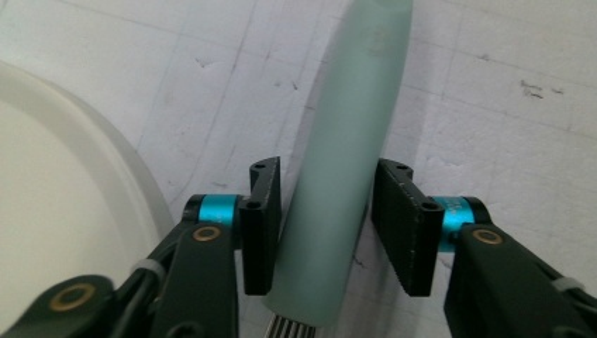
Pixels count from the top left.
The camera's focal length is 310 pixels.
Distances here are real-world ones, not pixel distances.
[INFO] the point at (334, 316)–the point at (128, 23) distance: 12.9 cm
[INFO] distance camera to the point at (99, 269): 9.2 cm
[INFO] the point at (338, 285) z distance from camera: 8.2 cm
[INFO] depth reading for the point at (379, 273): 10.2 cm
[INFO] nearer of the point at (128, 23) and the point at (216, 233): The point at (216, 233)
